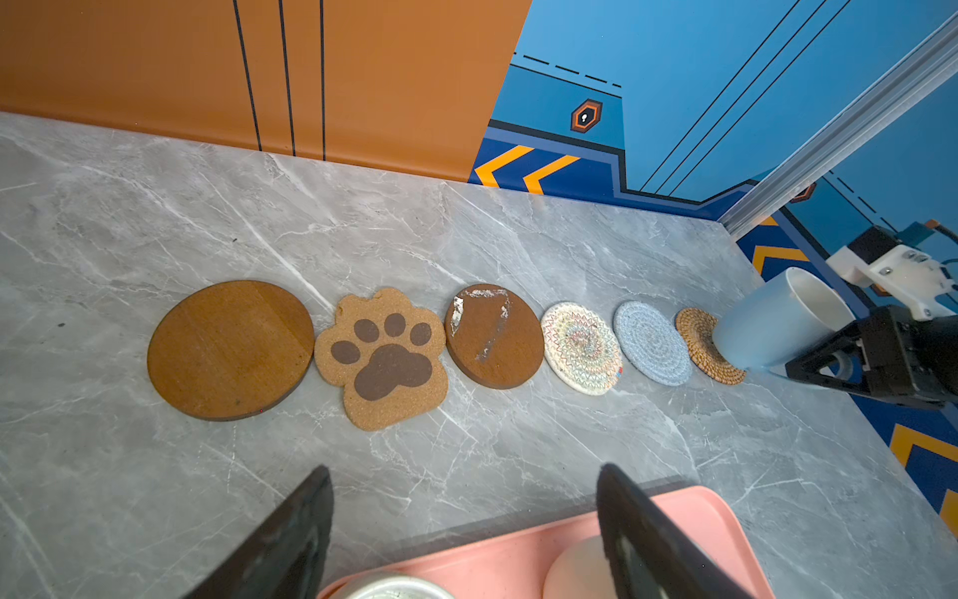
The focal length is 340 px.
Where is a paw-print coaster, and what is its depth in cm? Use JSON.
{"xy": [380, 348], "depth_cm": 30.1}
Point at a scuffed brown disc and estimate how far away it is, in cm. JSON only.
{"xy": [231, 344], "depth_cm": 26.0}
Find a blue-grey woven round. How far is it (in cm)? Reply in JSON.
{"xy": [653, 346], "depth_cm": 41.5}
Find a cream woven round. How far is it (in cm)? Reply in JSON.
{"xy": [584, 356], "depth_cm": 37.1}
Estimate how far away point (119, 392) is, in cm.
23.2
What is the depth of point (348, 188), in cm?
40.2
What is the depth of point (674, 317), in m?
0.47
